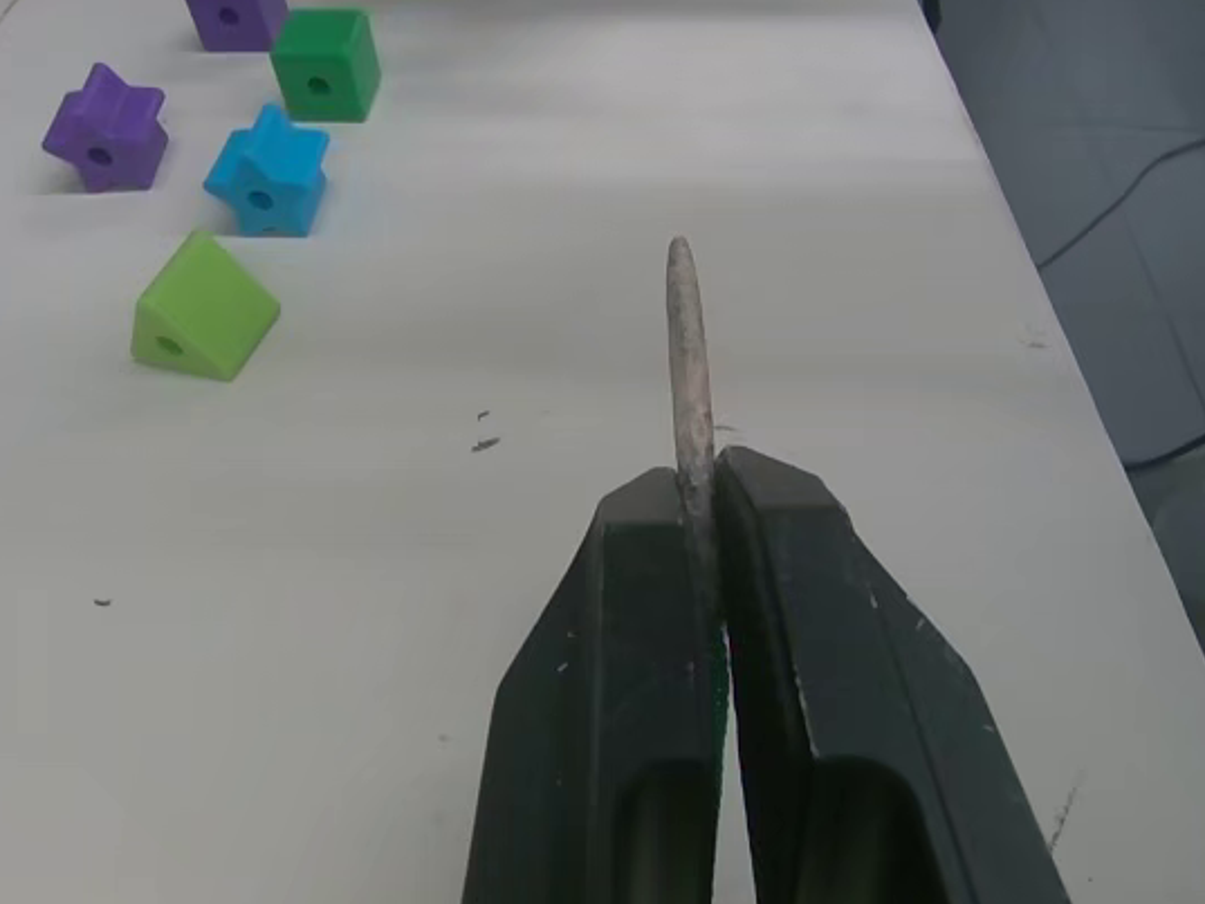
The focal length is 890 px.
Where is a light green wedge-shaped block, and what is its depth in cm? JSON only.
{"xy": [205, 315], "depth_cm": 24.2}
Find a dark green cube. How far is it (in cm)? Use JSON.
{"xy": [324, 52], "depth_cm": 30.4}
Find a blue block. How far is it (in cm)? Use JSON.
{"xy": [270, 180], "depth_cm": 26.7}
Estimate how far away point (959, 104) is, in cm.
32.5
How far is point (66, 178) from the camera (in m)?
0.307
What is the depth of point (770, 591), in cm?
7.1
